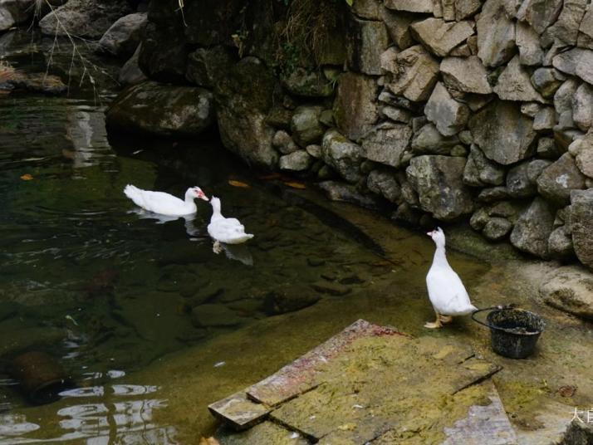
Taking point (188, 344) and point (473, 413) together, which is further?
point (188, 344)

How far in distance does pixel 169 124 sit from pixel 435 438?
25.0ft

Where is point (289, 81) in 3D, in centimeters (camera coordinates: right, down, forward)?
(-9, -176, 933)

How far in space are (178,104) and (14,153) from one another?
2.41 meters

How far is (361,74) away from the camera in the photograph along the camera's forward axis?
861 centimetres

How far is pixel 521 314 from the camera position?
19.3 ft

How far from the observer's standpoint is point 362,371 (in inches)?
200

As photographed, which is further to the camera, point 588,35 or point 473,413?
point 588,35

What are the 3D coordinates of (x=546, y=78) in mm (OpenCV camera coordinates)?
(2236, -1287, 6676)

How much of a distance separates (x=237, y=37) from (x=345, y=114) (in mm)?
2068

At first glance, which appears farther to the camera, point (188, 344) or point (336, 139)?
point (336, 139)

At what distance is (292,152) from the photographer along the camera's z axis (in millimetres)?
9609

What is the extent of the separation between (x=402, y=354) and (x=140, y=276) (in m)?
2.98

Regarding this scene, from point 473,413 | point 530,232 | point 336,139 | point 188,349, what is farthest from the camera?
point 336,139

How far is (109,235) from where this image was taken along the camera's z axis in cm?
807

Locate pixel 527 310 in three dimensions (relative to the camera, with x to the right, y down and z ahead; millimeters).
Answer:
(1893, 724, 6117)

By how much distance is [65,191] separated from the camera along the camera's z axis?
30.3 ft

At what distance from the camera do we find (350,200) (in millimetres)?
9008

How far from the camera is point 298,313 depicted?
6.54m

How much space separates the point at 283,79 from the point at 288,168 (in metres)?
1.12

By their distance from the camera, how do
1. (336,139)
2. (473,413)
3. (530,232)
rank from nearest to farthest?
(473,413), (530,232), (336,139)

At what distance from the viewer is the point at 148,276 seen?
23.7 ft

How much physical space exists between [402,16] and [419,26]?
35 cm
